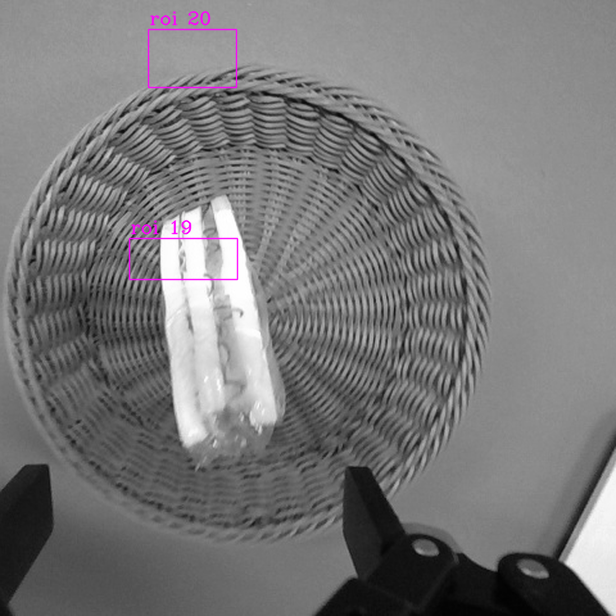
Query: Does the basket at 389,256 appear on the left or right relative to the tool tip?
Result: Right
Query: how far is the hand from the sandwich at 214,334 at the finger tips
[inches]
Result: Approximately 3.9 inches
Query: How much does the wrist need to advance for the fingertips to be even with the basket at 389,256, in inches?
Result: Approximately 7.2 inches
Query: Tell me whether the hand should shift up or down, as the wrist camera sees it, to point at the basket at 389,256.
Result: Up
